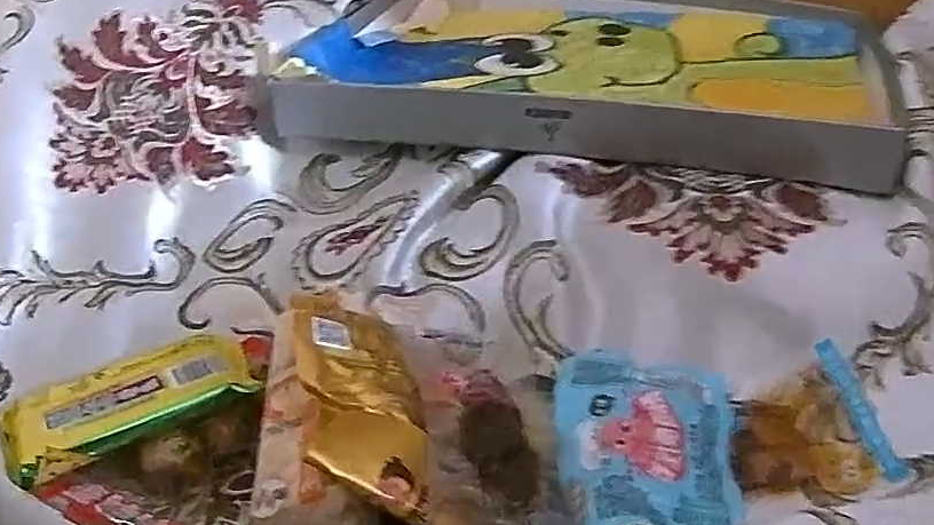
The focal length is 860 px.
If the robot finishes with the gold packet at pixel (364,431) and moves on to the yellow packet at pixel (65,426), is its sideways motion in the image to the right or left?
left
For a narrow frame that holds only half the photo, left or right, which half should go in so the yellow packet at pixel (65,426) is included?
left
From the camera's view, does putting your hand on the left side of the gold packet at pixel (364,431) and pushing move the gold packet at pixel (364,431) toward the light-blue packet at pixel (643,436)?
yes
